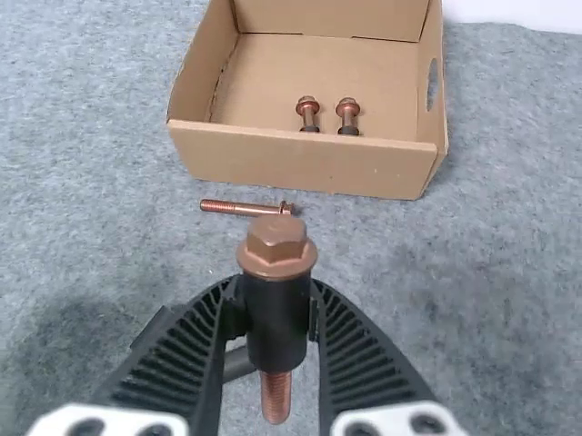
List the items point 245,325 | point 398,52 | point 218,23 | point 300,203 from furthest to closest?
1. point 398,52
2. point 218,23
3. point 300,203
4. point 245,325

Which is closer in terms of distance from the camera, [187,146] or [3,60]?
[187,146]

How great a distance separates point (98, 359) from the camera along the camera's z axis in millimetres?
279

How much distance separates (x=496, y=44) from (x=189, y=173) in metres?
0.32

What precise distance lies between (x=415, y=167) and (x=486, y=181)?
0.09m

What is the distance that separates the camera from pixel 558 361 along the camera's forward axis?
0.27 metres

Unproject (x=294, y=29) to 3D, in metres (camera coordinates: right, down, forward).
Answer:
(-0.006, -0.189, 0.411)

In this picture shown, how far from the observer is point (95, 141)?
1.202 ft

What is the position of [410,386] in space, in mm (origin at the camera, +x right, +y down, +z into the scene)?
(22, 34, 84)

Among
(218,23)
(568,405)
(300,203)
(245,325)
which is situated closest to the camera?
(245,325)

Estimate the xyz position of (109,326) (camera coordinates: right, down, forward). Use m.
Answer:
(-0.134, 0.076, 0.289)

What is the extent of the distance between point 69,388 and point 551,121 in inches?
16.87

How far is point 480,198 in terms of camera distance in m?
0.32

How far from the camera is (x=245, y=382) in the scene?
269mm

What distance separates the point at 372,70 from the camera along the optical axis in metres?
0.39

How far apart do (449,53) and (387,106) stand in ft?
0.31

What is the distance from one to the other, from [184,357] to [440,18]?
13.38 inches

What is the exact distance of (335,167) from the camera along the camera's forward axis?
0.29 m

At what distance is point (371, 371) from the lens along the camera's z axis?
0.09 meters

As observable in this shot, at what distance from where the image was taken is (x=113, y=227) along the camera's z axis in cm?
32.4

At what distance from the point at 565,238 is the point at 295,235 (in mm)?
284

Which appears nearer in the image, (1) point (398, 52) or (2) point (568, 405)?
(2) point (568, 405)

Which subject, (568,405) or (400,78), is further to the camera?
(400,78)
